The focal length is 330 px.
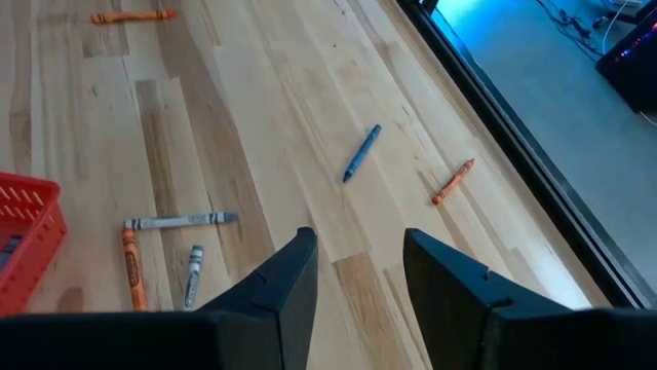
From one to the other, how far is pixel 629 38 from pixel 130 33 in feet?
9.987

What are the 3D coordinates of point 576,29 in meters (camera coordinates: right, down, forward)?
(1.963, -1.269, 2.677)

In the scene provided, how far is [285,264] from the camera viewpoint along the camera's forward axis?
0.077m

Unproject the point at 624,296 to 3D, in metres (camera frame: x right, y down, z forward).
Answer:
(0.302, 0.116, 0.343)

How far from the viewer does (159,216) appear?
0.287 metres

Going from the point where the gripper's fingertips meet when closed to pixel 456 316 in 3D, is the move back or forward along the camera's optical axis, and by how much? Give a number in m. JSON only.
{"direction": "back", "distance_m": 0.039}

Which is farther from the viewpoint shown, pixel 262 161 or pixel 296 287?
pixel 262 161

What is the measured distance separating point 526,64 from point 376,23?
2216mm

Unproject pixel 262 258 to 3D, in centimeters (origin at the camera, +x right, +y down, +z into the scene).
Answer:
(-6.4, 6.4, 29.1)

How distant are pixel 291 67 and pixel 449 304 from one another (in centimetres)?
39.5

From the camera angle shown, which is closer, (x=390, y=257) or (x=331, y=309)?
(x=331, y=309)

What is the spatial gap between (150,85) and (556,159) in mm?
2053

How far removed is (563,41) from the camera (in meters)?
2.526

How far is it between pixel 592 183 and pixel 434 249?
7.226 feet

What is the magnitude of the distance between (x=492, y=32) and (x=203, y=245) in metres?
2.676

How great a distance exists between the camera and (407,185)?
1.207 feet

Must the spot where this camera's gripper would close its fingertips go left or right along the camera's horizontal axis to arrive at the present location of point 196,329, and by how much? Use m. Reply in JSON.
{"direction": "left", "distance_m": 0.025}

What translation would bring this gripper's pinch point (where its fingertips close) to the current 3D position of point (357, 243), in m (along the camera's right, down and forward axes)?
(0.011, 0.037, 0.211)

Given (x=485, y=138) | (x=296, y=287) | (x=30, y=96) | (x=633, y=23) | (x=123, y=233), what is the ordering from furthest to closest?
1. (x=633, y=23)
2. (x=485, y=138)
3. (x=30, y=96)
4. (x=123, y=233)
5. (x=296, y=287)

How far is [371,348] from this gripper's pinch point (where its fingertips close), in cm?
20.3

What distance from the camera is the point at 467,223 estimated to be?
362mm

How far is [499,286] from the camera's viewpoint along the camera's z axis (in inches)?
2.65

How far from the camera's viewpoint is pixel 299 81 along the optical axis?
1.342ft

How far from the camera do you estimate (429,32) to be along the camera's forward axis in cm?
51.2

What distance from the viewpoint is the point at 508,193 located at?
397 mm

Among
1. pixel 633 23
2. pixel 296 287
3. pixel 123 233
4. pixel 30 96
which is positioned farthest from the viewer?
pixel 633 23

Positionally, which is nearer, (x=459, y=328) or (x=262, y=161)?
(x=459, y=328)
